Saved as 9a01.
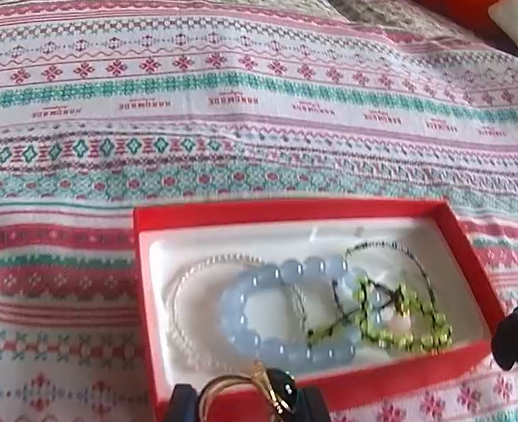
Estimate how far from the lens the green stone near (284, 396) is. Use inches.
4.3
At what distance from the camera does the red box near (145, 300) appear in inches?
6.3
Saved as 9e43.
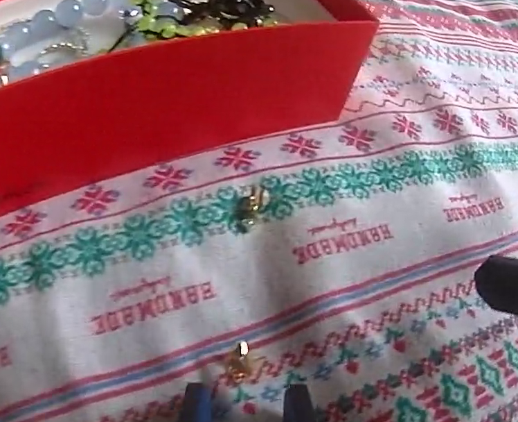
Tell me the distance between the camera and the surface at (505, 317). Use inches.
5.8
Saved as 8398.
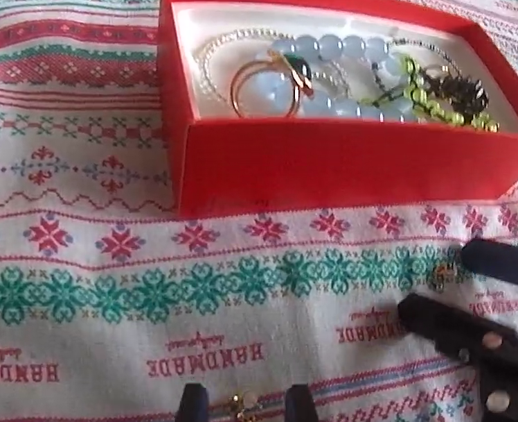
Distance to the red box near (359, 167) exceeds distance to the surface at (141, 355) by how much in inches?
1.1
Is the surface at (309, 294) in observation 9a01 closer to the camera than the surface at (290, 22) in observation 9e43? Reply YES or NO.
NO.
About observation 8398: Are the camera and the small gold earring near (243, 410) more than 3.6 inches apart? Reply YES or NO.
YES.
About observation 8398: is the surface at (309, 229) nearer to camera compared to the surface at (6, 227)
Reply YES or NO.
NO.
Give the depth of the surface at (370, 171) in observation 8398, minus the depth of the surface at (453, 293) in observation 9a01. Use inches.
-2.0
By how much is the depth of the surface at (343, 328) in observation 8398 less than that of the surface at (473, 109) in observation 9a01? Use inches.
10.9
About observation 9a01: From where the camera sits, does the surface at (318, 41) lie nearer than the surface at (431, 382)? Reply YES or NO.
NO.
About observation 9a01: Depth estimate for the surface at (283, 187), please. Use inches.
10.8
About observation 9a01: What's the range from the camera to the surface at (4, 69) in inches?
12.3
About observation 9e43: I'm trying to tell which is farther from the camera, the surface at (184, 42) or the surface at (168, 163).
surface at (168, 163)
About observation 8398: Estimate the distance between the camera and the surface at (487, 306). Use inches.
6.8
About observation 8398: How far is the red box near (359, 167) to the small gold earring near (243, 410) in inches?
3.9
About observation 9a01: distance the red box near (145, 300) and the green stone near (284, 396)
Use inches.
3.0
